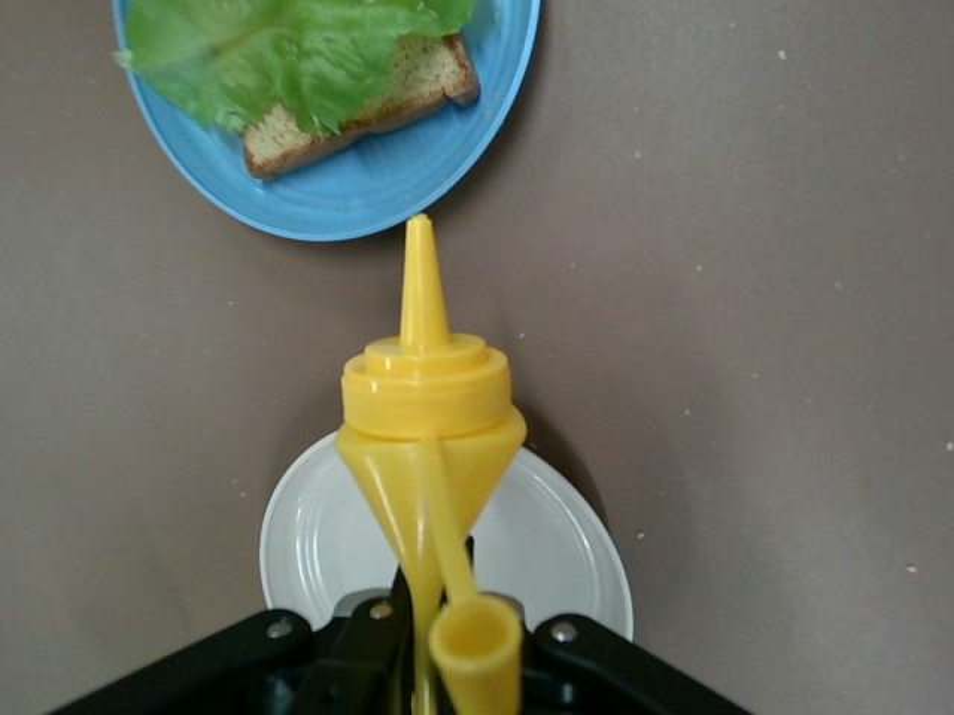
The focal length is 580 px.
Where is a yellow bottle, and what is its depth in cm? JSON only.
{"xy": [433, 432], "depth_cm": 13.0}
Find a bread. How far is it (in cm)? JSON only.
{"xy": [436, 73], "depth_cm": 24.4}
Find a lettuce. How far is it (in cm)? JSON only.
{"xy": [224, 58], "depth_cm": 25.6}
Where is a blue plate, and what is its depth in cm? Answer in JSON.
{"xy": [359, 192], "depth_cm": 27.7}
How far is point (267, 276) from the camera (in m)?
0.309
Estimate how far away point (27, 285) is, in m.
0.357
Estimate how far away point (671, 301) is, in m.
0.256
